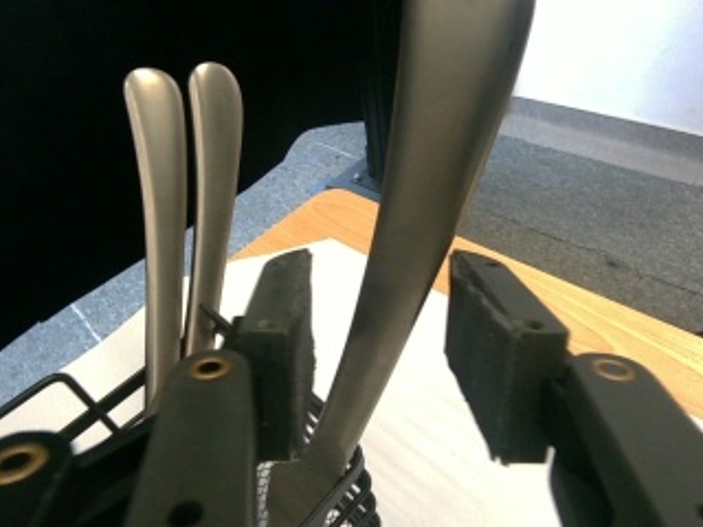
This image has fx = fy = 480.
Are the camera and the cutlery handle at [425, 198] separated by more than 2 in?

Yes.

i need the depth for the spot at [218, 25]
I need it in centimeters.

103.2 cm.

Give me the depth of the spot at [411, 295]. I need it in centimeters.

7.7 cm.

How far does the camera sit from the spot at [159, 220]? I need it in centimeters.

15.6 cm.

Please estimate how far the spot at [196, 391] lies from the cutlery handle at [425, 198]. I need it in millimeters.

46 mm.

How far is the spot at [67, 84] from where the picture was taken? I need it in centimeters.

85.9 cm.

